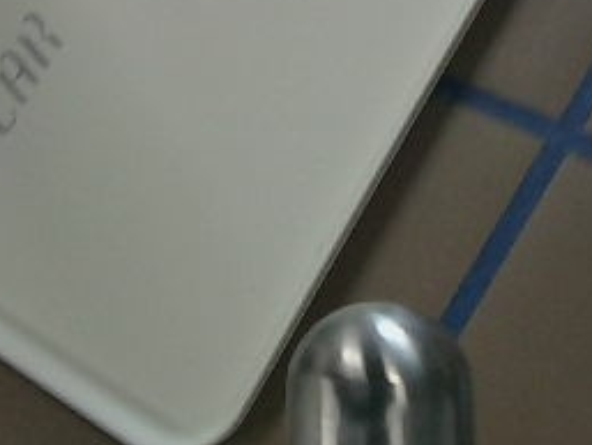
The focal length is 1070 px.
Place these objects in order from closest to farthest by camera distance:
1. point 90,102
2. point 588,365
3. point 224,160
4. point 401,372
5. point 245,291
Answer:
point 401,372, point 588,365, point 245,291, point 224,160, point 90,102

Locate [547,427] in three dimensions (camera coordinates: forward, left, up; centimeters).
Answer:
(39.8, -9.3, -7.6)

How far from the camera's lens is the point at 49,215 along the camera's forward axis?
0.509 metres

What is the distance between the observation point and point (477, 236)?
43.7cm

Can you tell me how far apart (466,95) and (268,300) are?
0.123m

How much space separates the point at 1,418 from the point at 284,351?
0.135m

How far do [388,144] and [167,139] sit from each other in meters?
0.111

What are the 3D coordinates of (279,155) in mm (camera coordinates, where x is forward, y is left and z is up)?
(483, 7, 30)

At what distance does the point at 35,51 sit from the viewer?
54.1 centimetres

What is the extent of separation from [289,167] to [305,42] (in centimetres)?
6.5

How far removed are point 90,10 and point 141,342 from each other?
0.180 m

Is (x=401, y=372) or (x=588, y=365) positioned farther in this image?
(x=588, y=365)

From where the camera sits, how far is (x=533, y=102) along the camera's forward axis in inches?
17.86

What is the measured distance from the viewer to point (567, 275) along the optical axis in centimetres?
41.8

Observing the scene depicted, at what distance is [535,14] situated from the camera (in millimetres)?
470

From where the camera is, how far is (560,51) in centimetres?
45.9

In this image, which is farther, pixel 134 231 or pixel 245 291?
pixel 134 231

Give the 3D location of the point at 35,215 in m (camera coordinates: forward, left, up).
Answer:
(0.511, 0.124, 0.003)

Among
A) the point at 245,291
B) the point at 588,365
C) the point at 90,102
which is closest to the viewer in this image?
the point at 588,365

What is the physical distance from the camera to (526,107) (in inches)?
17.86

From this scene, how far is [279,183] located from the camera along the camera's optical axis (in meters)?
0.477

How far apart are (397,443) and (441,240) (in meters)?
0.319
